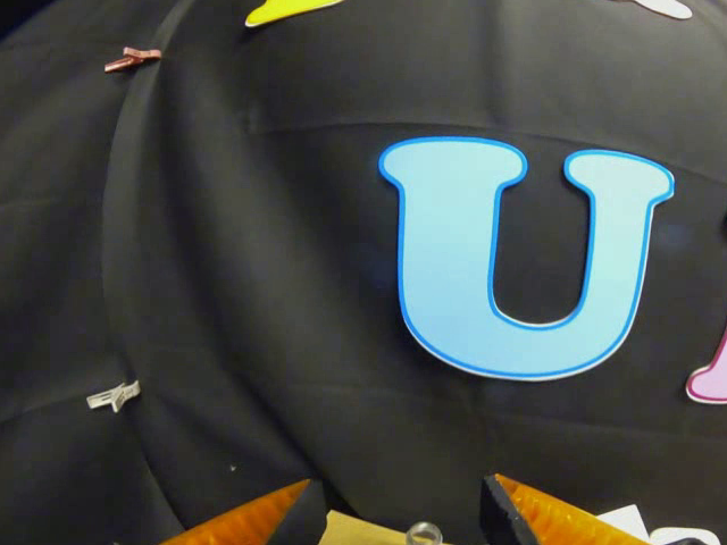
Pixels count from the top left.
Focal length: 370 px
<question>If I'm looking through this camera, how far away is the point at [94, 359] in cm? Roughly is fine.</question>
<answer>49 centimeters.</answer>
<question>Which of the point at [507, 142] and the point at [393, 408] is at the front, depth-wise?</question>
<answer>The point at [507, 142].</answer>
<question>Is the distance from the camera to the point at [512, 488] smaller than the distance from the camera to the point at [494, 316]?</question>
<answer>Yep.</answer>
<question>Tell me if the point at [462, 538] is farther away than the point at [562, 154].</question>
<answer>Yep.</answer>
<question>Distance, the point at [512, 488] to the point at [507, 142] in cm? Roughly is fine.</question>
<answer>37 centimeters.</answer>
